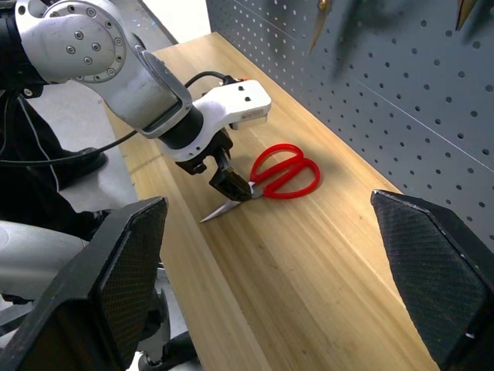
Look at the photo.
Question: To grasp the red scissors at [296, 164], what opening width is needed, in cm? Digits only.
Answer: 9.0

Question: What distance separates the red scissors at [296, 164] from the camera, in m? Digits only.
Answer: 0.416

